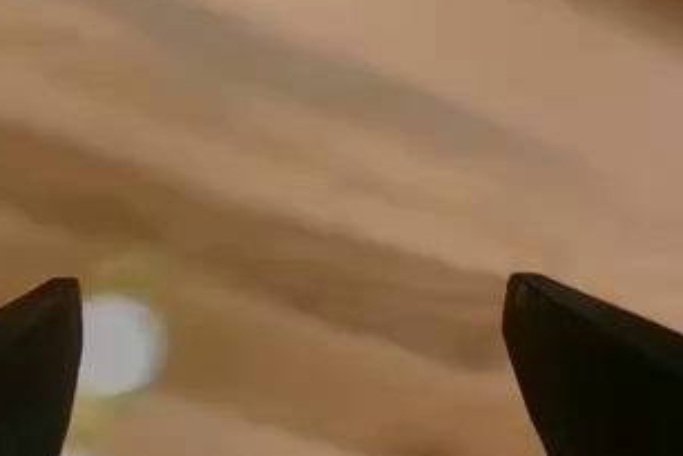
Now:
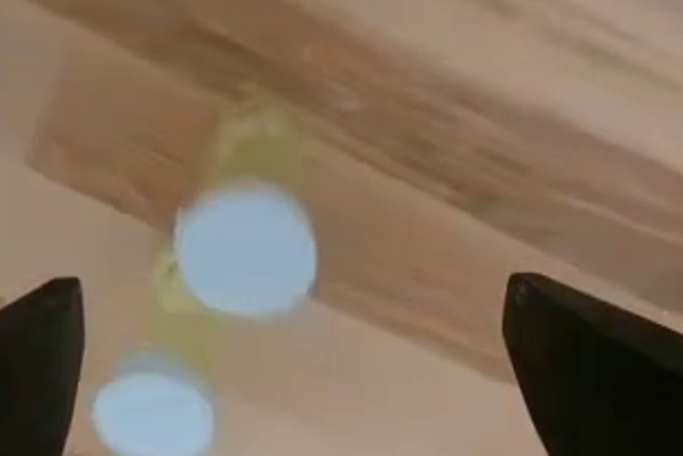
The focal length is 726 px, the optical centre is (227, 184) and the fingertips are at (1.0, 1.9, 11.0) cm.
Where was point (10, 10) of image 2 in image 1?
out of view
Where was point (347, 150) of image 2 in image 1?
[195, 274]
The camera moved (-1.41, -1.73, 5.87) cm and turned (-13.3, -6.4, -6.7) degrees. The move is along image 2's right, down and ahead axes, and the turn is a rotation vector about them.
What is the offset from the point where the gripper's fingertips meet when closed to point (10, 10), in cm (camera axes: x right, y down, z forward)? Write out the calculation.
In image 1: out of view, so can't triangulate
Estimated depth ≈ 18.6 cm
Right of the camera = (x - centre x) × depth / focal length = (10 - 227) × 18.6 / 726 = -5.6 cm
Down from the camera = (y - centre y) × depth / focal length = (10 - 184) × 18.6 / 726 = -4.5 cm
From the fingertips = (right, down, depth) - fingertips = (-5.6, -4.5, 18.6) - (1.0, 1.9, 11.0) = (-6.6, -6.4, 7.6) cm
Between the fingers? no
